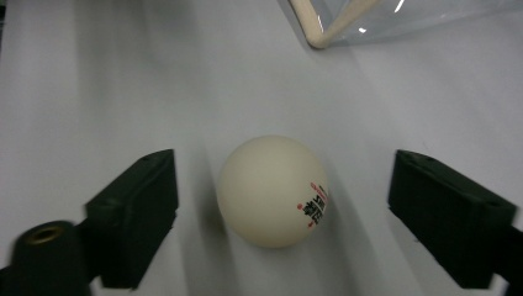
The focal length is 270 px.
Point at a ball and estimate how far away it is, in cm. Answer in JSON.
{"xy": [271, 190], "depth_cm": 8.2}
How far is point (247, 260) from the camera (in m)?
0.11
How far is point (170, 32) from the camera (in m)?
0.16
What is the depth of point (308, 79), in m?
0.14
